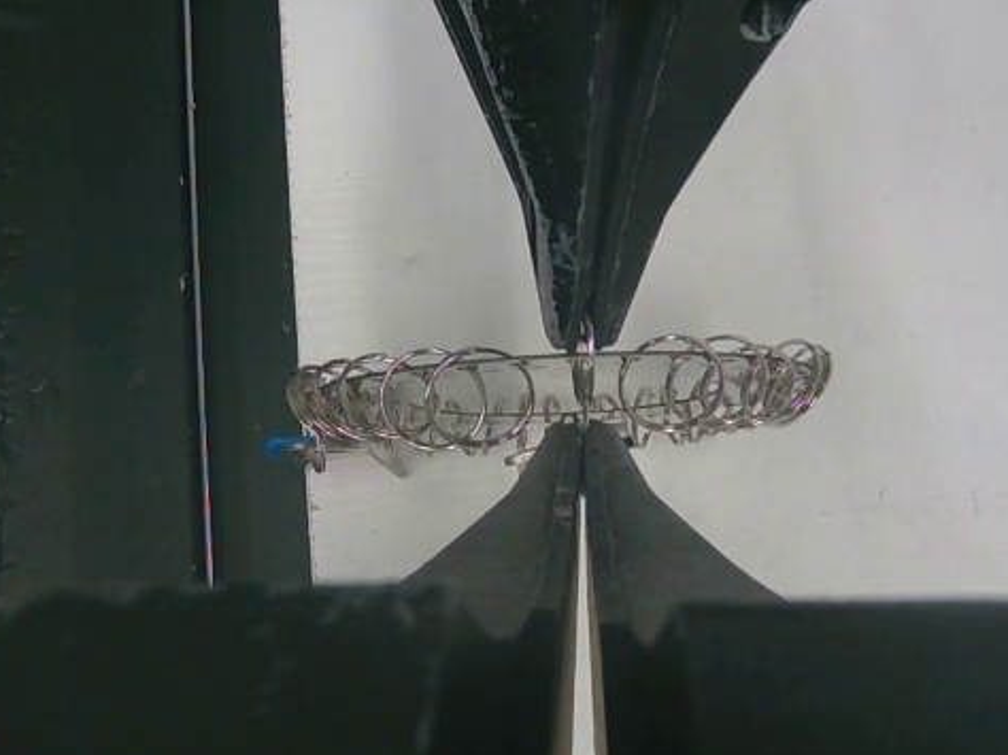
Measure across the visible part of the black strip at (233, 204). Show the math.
Physical size: about 3.2 cm
Endpoints: (198, 206), (287, 201)
Size in the image = sqrt((287 - 198)^2 + (206 - 201)^2) = 89 px
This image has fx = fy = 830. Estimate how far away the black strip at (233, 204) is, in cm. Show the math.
Depth = focal length * physical size / size in the image = 830 * 3.2 / 89 = 29.8 cm
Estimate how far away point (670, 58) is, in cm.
10.8
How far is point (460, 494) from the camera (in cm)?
30.6
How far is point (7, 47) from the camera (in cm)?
30.3
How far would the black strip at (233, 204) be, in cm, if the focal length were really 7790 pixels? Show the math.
Depth = focal length * physical size / size in the image = 7790 * 3.2 / 89 = 280.1 cm
